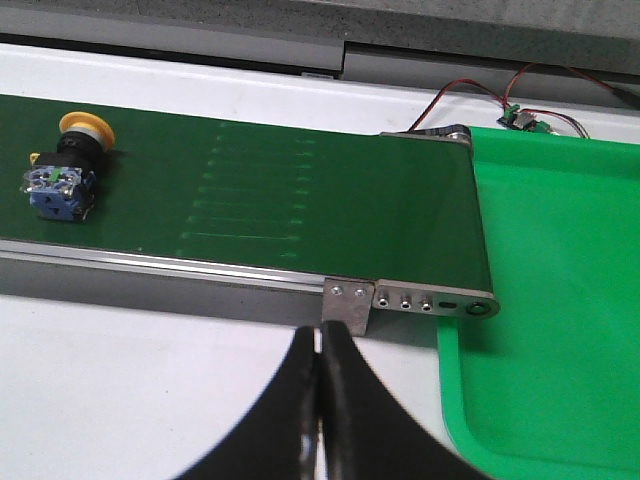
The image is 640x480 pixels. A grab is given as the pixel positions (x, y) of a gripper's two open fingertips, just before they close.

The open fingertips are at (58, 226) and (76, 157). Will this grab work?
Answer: No

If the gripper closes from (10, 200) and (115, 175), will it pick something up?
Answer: Yes

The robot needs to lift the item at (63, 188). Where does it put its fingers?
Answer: [[52, 223], [128, 139]]

